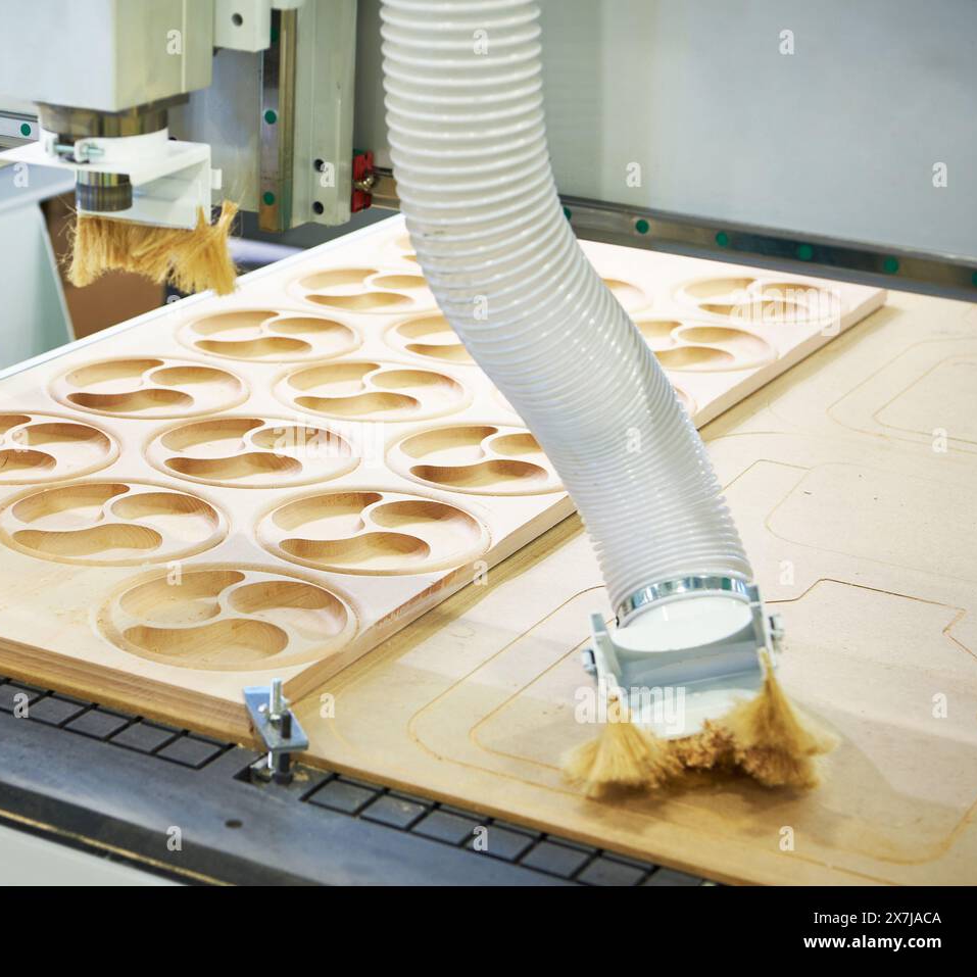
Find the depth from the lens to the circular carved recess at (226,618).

6.4 feet

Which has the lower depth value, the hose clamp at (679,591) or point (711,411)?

the hose clamp at (679,591)

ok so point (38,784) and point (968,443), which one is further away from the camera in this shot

point (968,443)

